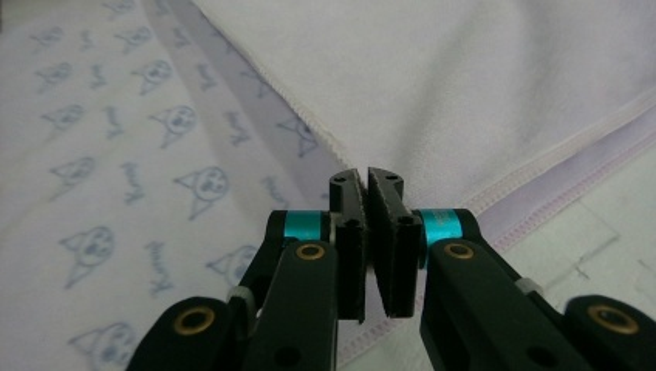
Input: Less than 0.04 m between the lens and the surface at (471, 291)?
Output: no
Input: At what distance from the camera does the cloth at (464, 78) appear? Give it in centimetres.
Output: 18.4 cm
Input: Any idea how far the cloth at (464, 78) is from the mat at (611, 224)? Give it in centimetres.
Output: 9.8 cm
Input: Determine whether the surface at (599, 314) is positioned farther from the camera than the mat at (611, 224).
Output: no
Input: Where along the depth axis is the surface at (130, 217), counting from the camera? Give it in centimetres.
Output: 16.4 cm
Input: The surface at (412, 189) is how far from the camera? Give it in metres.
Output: 0.149 m
